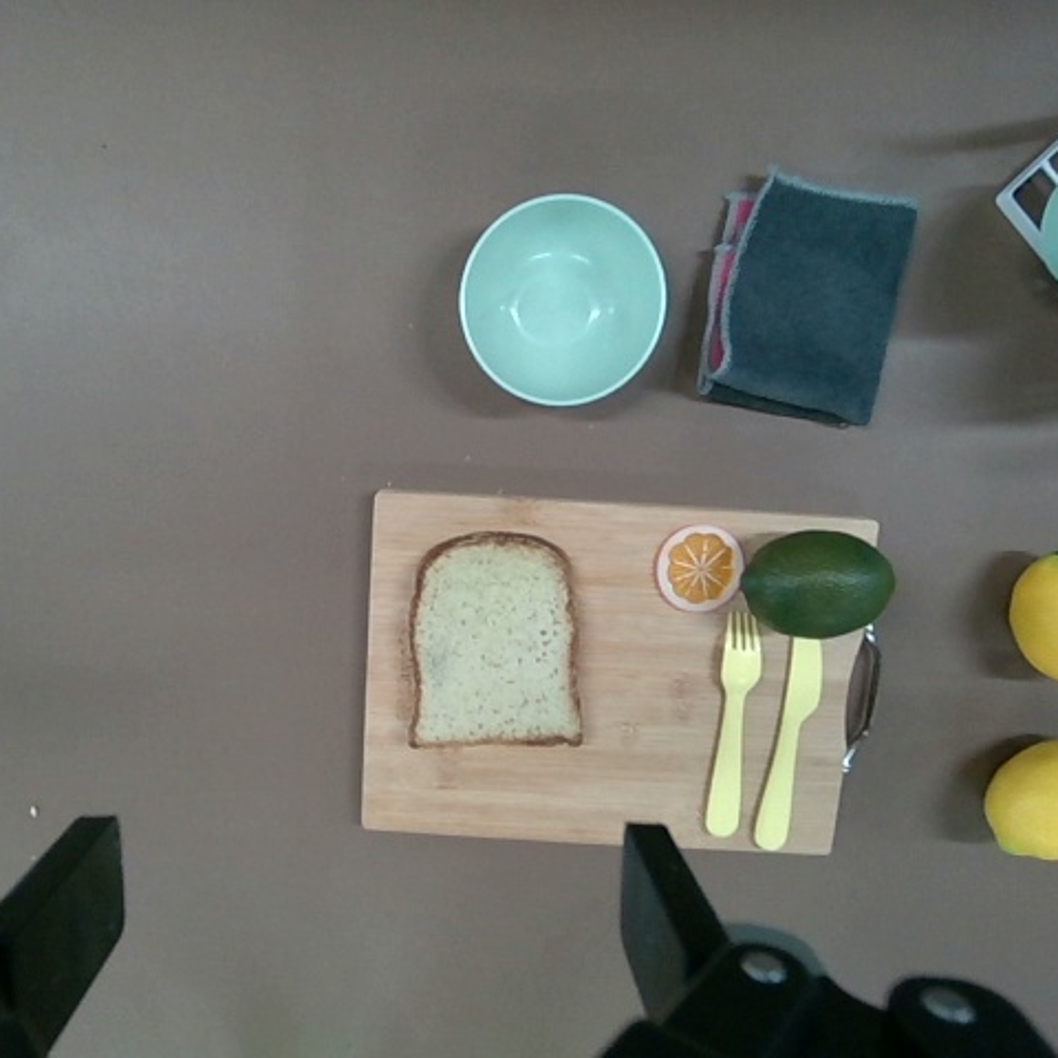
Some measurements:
The green bowl measures 121mm across.
Measured across, the bread comes to 109mm.
The z-distance from the camera to the bread is 567mm.
As far as I can tell, the green bowl is 528mm from the camera.
The cutting board @ (646, 655) has a depth from the camera of 571mm.
